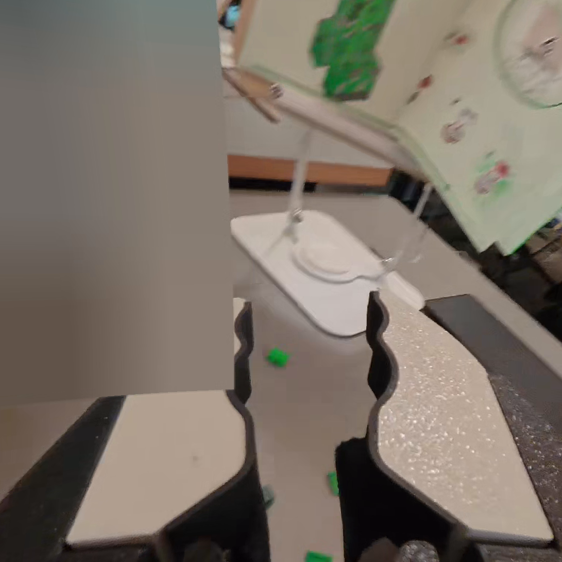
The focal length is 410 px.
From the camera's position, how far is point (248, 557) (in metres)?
0.229

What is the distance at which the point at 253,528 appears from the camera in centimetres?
24.2

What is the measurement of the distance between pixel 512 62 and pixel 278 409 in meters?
0.320

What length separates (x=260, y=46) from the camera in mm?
441

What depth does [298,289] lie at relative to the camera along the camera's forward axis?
0.457 metres

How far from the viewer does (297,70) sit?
427 millimetres

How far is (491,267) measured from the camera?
2227mm

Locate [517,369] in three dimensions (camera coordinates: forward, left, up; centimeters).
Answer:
(43.8, -27.0, -10.2)

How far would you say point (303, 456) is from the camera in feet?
0.965

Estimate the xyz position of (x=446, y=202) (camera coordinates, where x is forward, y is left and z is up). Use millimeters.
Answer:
(332, -135, 60)

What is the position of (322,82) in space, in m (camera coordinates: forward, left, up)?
(0.418, -0.043, 0.184)

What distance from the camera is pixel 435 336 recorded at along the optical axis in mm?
102

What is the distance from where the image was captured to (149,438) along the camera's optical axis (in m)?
0.077
